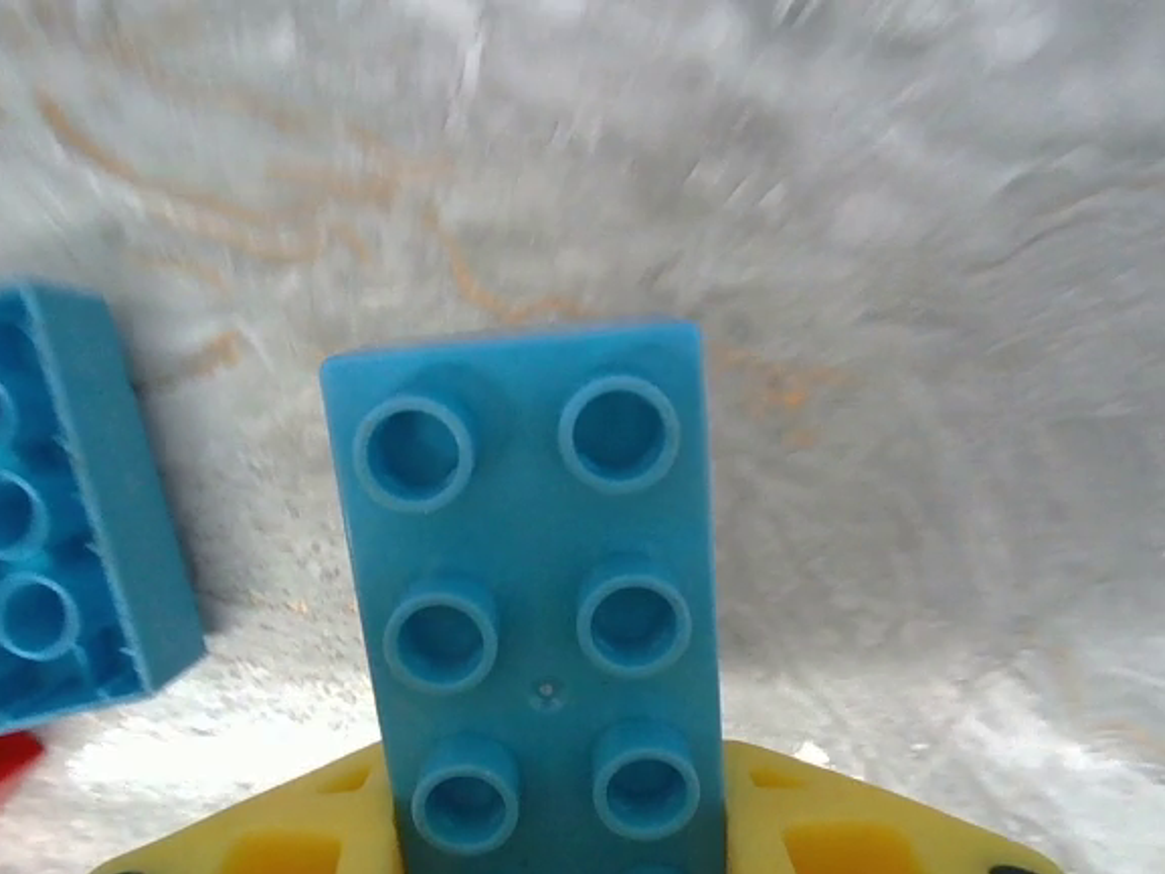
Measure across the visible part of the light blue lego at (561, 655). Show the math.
Real span ~ 3.0 cm
Edges: (373, 674), (715, 640)
Span in pixels = sqrt((715 - 373)**2 + (674 - 640)**2) = 344 px
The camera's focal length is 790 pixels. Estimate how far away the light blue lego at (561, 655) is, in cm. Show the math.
Depth = focal length * real span / span in pixels = 790 * 3.0 / 344 = 6.9 cm
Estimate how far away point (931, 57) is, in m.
0.13
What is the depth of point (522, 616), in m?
0.07
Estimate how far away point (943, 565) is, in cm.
13.8
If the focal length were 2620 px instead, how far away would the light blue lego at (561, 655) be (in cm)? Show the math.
Depth = focal length * real span / span in pixels = 2620 * 3.0 / 344 = 22.8 cm
